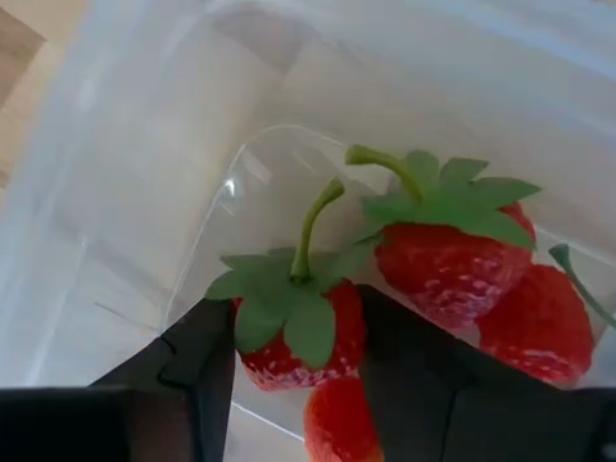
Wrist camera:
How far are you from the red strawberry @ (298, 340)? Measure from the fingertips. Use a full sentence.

The Euclidean distance from the gripper fingertips to the red strawberry @ (298, 340) is 2.4 cm.

